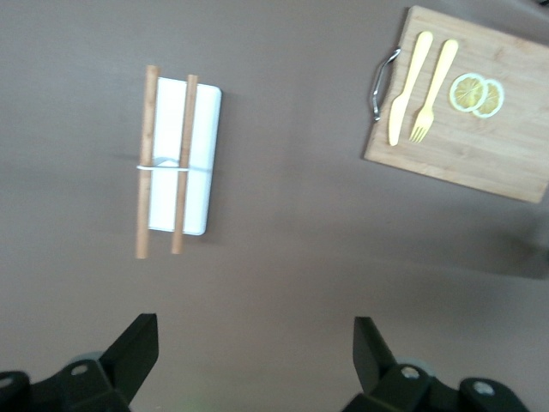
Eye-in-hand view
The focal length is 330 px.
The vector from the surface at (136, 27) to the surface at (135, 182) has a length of 23 centimeters.
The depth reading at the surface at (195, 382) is 63 centimeters.
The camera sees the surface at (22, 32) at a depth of 48 centimeters.
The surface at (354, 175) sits 56 centimeters from the camera.
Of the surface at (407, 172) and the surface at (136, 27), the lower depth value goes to the surface at (136, 27).
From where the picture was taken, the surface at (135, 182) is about 54 centimeters away.
